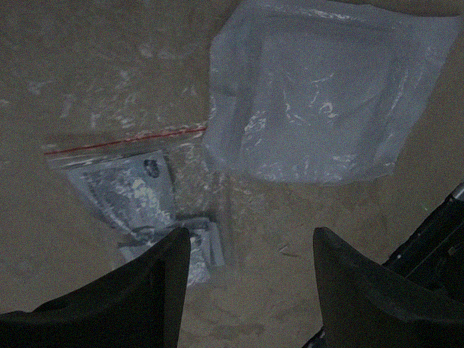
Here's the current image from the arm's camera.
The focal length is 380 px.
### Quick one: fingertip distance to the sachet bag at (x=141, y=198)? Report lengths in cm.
8.7 cm

